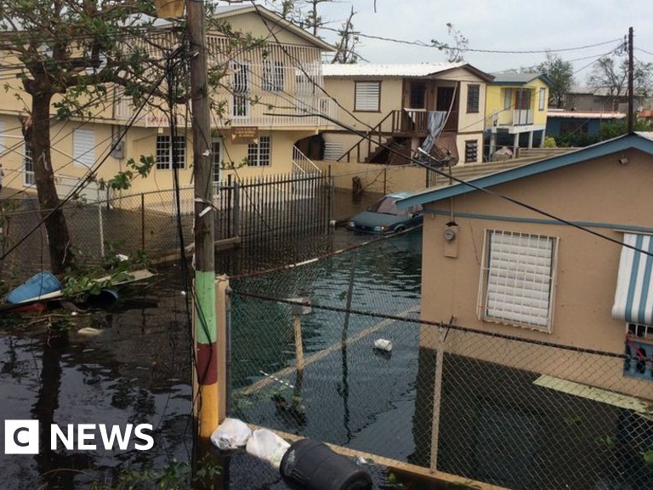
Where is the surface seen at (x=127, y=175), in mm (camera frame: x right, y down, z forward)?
(-2340, -813, 8695)

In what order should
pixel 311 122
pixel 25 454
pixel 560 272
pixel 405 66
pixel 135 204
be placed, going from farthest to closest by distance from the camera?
pixel 405 66
pixel 311 122
pixel 135 204
pixel 560 272
pixel 25 454

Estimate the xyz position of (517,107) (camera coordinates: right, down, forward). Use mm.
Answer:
(11364, -8173, 43797)

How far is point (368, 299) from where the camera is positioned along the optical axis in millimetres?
15014

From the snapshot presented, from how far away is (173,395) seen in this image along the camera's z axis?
9667mm

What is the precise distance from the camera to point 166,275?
1673 centimetres

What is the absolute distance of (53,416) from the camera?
351 inches

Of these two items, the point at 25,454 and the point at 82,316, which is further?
the point at 82,316

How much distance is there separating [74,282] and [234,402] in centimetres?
464

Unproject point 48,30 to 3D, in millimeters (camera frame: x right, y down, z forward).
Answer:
(-4806, -3717, 12843)

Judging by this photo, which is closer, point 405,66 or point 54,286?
point 54,286

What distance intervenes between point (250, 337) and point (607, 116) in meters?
47.8

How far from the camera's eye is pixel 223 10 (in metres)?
24.6

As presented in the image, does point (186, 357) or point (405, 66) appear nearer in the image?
point (186, 357)

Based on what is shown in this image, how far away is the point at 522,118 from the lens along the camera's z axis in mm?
44198

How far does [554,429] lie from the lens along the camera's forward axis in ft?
28.7

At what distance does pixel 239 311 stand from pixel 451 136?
26.5 meters

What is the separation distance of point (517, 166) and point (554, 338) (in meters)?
2.44

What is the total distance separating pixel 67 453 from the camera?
7962 mm

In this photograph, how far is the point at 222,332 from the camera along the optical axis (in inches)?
320

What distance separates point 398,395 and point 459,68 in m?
29.5

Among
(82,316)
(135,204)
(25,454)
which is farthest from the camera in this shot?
(135,204)

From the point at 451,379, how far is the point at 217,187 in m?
13.8
